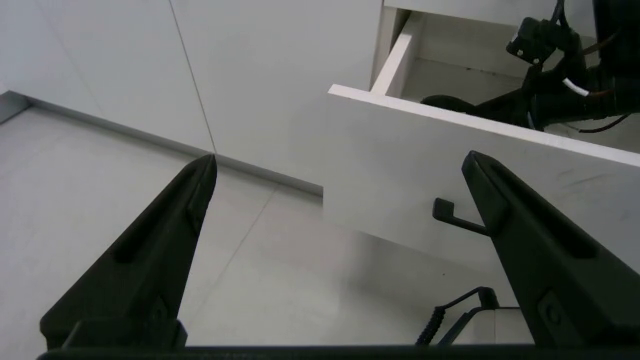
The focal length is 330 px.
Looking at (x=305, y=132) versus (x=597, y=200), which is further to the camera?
(x=305, y=132)

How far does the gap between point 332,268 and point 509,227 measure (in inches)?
27.25

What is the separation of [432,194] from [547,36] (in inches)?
8.12

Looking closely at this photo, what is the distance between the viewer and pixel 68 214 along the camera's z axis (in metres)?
0.891

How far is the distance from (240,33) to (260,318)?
22.45 inches

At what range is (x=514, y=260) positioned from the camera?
9.8cm

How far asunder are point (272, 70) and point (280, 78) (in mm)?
20

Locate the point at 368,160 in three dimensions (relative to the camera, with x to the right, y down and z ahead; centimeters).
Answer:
(5.4, -2.7, 35.2)

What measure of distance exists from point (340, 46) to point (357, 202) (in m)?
0.268

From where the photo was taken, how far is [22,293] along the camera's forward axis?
2.486ft

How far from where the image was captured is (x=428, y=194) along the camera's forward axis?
0.357 metres

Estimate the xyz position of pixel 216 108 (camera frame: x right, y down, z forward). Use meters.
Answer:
(-0.230, -0.174, 0.739)

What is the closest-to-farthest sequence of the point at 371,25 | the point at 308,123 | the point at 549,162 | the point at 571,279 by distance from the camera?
the point at 571,279 → the point at 549,162 → the point at 371,25 → the point at 308,123

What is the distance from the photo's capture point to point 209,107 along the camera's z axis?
746 mm

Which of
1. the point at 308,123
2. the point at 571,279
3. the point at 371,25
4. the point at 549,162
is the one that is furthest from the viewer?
the point at 308,123

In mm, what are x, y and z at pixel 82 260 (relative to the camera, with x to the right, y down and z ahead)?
(-587, 187, 809)

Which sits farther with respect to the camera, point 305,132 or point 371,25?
point 305,132

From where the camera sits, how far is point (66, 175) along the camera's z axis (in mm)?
972

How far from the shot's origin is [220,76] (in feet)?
2.185

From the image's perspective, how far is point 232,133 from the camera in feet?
2.560

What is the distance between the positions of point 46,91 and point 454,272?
1.268 m

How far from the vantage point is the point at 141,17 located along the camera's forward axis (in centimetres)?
63.8

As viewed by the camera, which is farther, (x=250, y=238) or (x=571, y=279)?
(x=250, y=238)
